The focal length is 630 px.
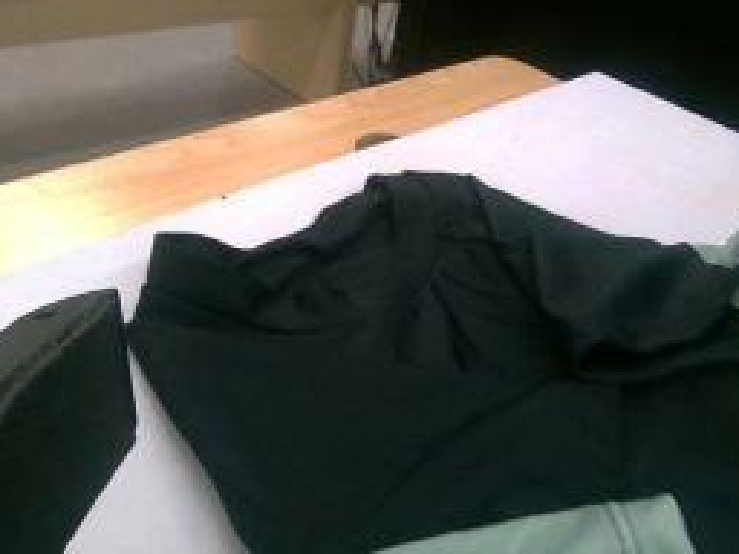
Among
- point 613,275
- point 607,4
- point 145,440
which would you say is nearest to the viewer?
point 145,440

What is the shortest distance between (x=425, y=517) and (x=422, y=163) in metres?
0.272

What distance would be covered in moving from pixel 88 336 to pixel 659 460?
0.647 ft

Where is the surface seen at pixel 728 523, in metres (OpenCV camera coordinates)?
(0.115, 0.079, 0.196)

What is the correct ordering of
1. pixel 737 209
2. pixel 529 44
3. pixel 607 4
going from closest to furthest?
pixel 737 209
pixel 607 4
pixel 529 44

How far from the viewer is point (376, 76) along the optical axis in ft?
6.233

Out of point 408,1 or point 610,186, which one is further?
point 408,1

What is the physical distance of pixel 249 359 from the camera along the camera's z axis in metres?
0.223

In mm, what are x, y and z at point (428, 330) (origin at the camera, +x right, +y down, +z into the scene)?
(24, 22, 258)

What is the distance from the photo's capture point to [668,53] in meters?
0.965

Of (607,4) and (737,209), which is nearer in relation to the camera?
(737,209)

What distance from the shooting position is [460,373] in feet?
0.756

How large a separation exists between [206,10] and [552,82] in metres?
1.164

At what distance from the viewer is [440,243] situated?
12.23 inches

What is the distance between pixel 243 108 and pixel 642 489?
1.888 m

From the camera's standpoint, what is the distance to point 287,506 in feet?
0.572

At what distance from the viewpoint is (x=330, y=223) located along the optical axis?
313mm

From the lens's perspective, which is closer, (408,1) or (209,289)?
(209,289)

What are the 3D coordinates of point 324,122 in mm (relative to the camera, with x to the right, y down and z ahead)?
(-33, -113, 466)

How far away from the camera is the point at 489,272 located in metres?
0.299

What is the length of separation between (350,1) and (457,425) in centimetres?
171.2

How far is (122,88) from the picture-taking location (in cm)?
193.5

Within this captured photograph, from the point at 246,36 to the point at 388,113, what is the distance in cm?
184.2
